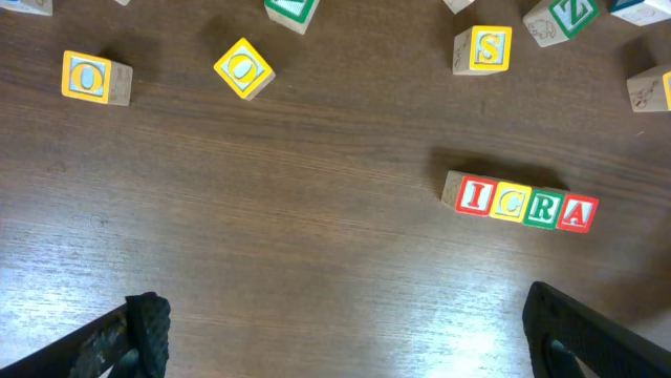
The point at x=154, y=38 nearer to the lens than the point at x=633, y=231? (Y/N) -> Y
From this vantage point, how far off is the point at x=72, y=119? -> The camera is 10.3 in from the point at x=72, y=119.
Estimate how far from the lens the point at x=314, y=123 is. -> The point at x=314, y=123 sits about 11.0 in away.
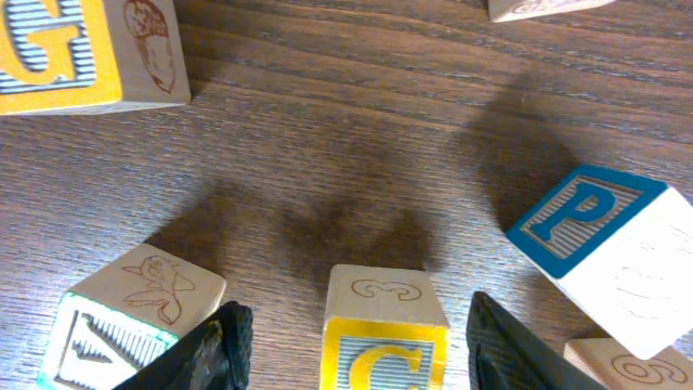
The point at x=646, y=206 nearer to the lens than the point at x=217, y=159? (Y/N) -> Y
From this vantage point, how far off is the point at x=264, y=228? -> The camera is 4.3 in from the point at x=264, y=228.
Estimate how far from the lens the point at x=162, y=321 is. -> The point at x=162, y=321 sits about 3.4 in away.
